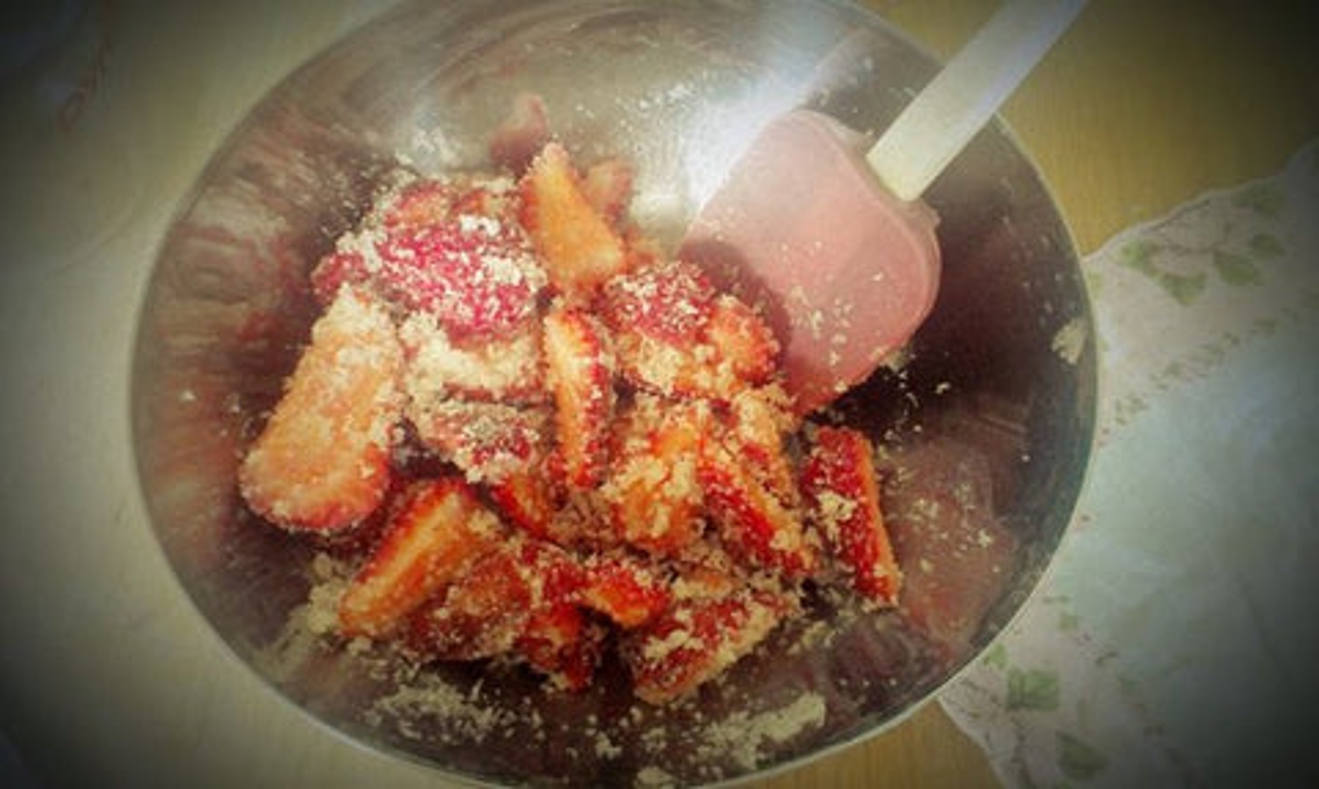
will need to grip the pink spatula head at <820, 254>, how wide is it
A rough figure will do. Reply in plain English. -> I'd say 0.05 m.
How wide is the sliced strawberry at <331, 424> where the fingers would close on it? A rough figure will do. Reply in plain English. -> Approximately 0.02 m.
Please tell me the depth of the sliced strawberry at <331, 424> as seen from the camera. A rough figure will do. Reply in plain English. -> 0.26 m from the camera.
